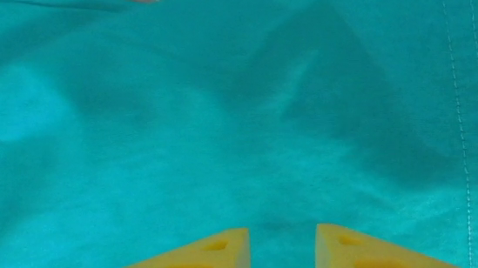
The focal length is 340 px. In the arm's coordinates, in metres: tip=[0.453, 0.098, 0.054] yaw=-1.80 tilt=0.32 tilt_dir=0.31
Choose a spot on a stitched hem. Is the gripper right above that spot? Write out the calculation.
Stitched hem: at (474, 148)
Going straight down, the gripper lands at: (297, 195)
Gap right in the picture ≈ 0.060 m
Gap up in the picture ≈ 0.019 m
Picture right, in the arm's axes = (cos(yaw), sin(yaw)) = (cos(-1.80), sin(-1.80)) = (-0.227, -0.974)
Picture up, in the arm's axes = (-sin(yaw), cos(yaw)) = (0.974, -0.227)
Move = gap right × picture right + gap up × picture up = 0.060 × (-0.227, -0.974) + 0.019 × (0.974, -0.227) = (0.005, -0.063) m
Target = tip + move = (0.453, 0.098) + (0.005, -0.063) = (0.458, 0.035) m
Distance to move = √(0.005² + (-0.063)²) = 0.063 m
Lined up (within 0.02 m)? 0.063 ≥ 0.02, so no
